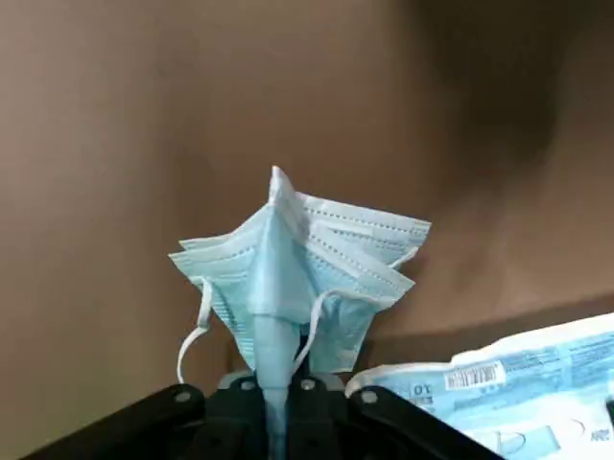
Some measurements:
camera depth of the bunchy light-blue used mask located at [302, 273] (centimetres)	13
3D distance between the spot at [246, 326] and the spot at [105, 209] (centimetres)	10
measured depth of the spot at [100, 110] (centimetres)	16
